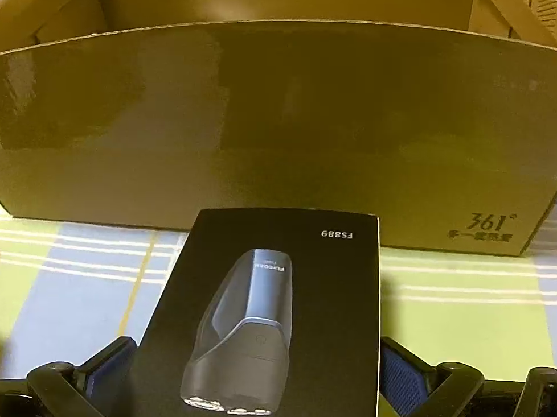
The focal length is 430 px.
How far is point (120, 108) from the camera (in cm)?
16.8
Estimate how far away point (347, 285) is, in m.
0.13
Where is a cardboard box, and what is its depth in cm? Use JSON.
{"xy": [114, 95], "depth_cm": 16.2}
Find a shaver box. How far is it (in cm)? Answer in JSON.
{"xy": [257, 362], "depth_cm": 11.2}
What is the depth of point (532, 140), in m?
0.14
